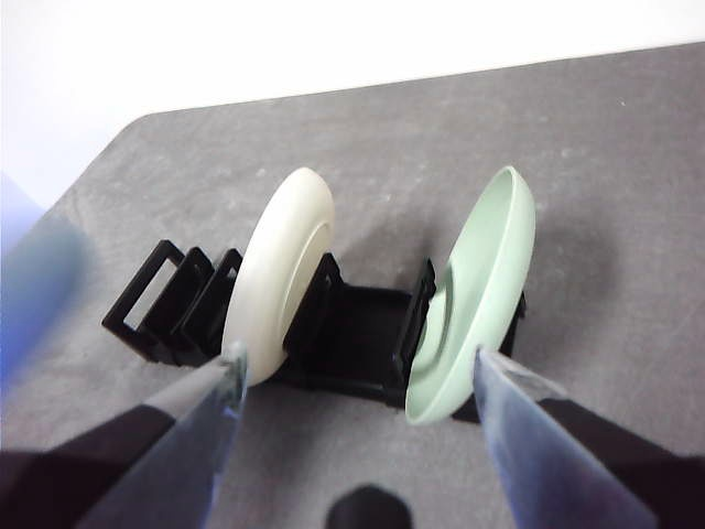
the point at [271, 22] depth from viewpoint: 77 centimeters.
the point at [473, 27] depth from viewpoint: 68 centimeters.
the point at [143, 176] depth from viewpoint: 84 centimeters.
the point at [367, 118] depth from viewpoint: 74 centimeters.
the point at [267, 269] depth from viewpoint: 34 centimeters.
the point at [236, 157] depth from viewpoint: 79 centimeters.
